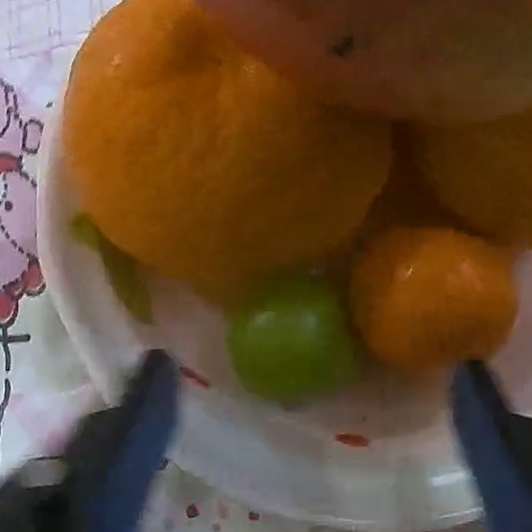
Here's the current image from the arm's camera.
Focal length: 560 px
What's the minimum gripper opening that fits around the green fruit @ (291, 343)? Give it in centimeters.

That'd be about 3.0 centimeters.

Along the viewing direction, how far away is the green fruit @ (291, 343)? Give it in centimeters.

The green fruit @ (291, 343) sits about 13.0 centimeters away.

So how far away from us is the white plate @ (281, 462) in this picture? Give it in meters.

Around 0.126 meters.

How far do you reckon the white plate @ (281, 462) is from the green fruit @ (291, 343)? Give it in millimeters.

My estimate is 30 millimeters.

